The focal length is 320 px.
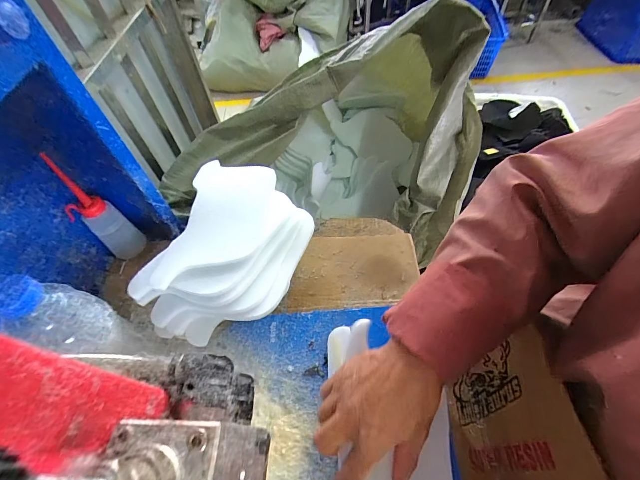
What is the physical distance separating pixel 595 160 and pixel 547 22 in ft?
8.160

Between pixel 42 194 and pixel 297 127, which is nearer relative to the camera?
pixel 42 194

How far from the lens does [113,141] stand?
390 mm

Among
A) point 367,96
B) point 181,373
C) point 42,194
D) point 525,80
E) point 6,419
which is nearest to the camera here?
point 6,419

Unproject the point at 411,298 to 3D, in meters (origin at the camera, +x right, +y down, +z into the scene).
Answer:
(0.090, 0.057, 0.319)

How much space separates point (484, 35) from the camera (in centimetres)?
60.1

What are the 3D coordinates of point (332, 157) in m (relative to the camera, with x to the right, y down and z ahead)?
(0.037, -0.239, 0.942)

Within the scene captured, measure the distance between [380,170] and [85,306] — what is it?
77.2 centimetres

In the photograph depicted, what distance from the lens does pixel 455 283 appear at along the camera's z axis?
0.978 feet

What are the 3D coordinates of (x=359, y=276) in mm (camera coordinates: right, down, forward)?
(59, 55, 482)

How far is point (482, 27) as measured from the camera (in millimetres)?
594

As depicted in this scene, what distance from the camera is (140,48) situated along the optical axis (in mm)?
675

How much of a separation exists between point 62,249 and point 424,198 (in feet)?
2.165

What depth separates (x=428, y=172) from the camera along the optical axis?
0.721 meters

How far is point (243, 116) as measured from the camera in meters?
0.617

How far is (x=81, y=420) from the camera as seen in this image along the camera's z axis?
9.2cm

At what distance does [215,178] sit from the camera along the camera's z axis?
1.712 ft

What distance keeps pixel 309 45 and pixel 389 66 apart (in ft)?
3.691

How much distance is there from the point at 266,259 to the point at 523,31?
2578 mm

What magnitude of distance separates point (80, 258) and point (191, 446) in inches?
18.89

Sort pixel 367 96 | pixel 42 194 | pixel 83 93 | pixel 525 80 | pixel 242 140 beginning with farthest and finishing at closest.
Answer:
pixel 525 80 → pixel 367 96 → pixel 242 140 → pixel 42 194 → pixel 83 93

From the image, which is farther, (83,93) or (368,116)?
(368,116)

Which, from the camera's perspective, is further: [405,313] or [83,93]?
[83,93]
